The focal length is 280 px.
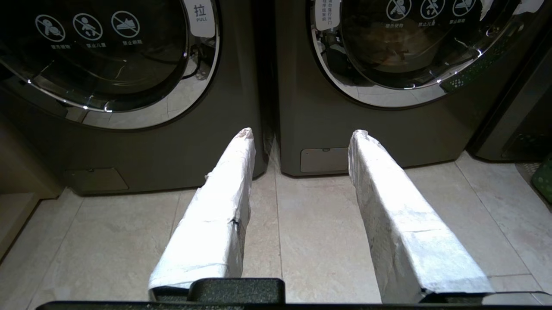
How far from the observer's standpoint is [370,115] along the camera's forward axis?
2.644 ft

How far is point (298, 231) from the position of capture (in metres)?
0.862

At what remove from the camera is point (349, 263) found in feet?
2.574

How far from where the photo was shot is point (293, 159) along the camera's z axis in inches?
36.76

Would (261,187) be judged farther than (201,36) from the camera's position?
Yes

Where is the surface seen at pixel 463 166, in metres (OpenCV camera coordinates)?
(0.678, 0.037, 1.006)

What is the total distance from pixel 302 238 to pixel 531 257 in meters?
0.639

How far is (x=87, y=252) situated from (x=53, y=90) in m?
0.490

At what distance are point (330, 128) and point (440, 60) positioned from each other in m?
0.331

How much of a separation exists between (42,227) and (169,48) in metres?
0.774

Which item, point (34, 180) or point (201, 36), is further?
point (34, 180)

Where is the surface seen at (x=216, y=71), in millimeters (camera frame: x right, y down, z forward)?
(-146, -206, 674)

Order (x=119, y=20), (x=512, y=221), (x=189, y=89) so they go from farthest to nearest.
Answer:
(x=512, y=221), (x=189, y=89), (x=119, y=20)

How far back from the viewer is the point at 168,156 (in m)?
0.849

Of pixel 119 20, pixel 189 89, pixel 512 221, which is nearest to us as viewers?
pixel 119 20

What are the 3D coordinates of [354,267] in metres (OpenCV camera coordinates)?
(0.215, 0.310, 0.776)

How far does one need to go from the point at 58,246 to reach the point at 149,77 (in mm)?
634

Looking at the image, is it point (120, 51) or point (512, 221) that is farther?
point (512, 221)

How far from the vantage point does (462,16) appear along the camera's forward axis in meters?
0.627

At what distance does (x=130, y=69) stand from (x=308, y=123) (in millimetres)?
482

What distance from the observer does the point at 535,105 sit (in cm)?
81.8

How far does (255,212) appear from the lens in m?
0.916

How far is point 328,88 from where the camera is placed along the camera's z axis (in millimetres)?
730
